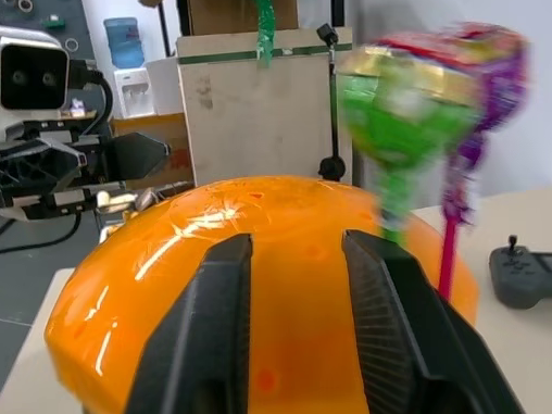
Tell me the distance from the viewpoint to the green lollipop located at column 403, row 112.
11 cm
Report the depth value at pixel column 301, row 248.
13 cm
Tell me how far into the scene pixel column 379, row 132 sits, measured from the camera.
12 cm
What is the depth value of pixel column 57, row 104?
28 cm
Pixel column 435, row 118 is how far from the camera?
11 cm
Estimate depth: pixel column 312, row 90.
101 cm
